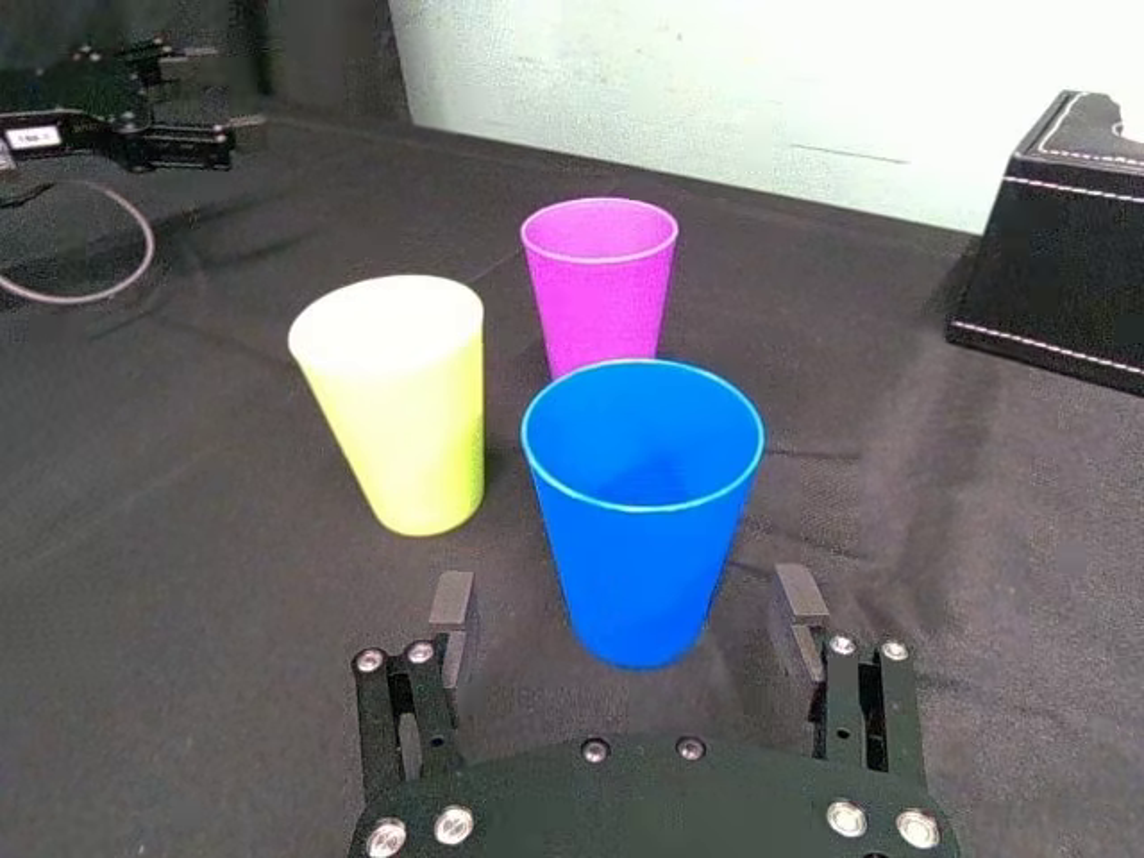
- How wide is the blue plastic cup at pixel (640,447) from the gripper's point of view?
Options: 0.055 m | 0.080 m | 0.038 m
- 0.055 m
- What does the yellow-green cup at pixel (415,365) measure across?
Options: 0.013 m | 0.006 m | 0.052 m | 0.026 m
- 0.052 m
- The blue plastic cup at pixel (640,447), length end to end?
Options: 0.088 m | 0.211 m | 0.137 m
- 0.088 m
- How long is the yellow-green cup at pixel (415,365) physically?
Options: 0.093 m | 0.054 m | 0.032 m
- 0.093 m
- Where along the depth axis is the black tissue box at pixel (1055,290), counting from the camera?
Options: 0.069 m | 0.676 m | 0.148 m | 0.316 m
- 0.316 m
